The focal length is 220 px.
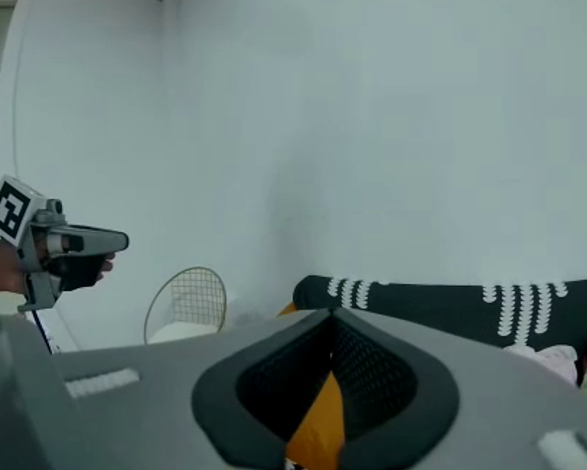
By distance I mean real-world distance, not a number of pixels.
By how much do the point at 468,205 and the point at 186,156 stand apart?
5.693ft

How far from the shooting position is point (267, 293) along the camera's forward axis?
1432 mm

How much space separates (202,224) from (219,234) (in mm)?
208

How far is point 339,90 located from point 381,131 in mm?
260

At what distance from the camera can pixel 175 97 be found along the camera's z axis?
140.9 centimetres

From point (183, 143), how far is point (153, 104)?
0.351m

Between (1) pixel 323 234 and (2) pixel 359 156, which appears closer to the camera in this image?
(2) pixel 359 156

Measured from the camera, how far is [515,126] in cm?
44.2

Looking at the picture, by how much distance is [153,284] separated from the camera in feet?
4.558

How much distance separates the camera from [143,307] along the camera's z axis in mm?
1329

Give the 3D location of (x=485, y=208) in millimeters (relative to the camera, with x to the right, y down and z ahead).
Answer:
(700, -80, 608)

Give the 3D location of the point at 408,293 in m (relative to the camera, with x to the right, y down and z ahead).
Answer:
(0.502, 0.275, 0.878)

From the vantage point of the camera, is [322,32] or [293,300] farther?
[293,300]

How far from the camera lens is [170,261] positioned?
1492mm

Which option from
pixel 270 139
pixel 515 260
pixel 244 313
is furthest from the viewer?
pixel 244 313

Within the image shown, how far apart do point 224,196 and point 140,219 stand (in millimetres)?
570

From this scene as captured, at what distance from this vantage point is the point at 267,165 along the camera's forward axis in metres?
1.110

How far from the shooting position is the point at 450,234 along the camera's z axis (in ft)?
2.364

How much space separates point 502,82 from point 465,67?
14.7cm

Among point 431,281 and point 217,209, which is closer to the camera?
point 431,281

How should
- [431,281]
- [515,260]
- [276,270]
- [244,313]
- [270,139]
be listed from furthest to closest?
[244,313]
[276,270]
[270,139]
[431,281]
[515,260]

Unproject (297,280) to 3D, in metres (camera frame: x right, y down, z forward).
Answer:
(0.021, 0.259, 1.249)

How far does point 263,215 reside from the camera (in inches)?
48.47
